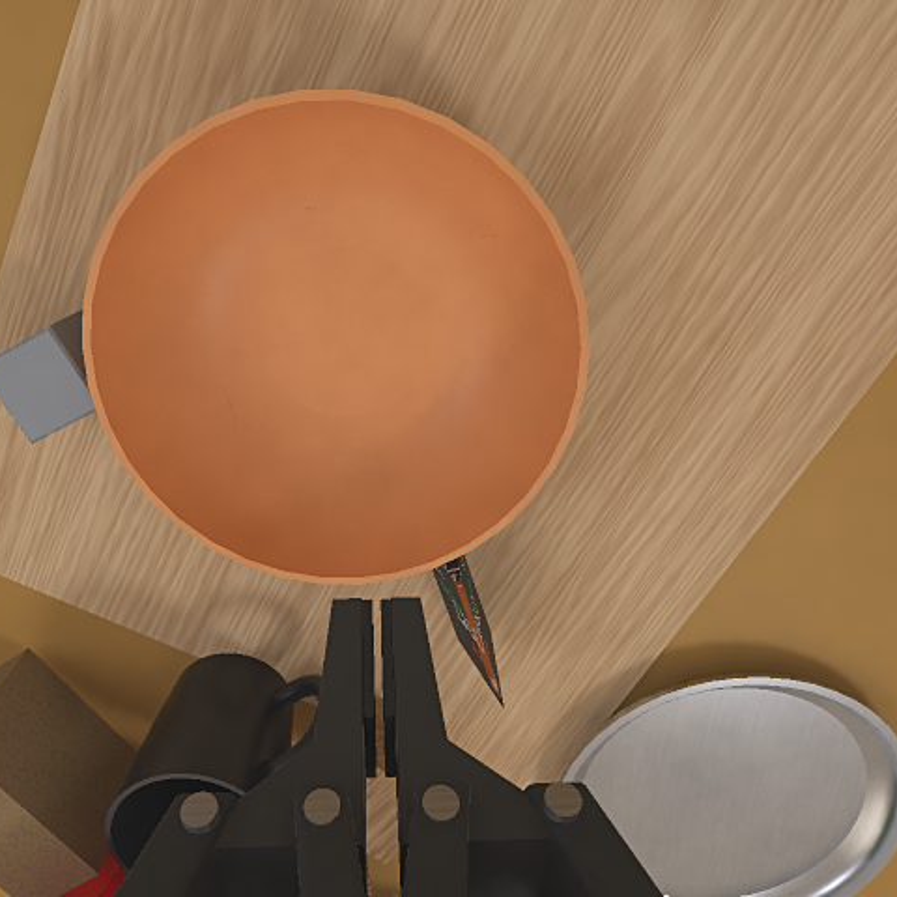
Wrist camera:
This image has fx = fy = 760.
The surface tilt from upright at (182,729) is 3°.
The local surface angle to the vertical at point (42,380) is 90°.
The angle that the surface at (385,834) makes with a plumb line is 90°.
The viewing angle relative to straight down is 22°.
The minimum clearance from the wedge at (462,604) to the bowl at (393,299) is 13 millimeters.
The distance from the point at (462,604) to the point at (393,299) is 125 millimeters.
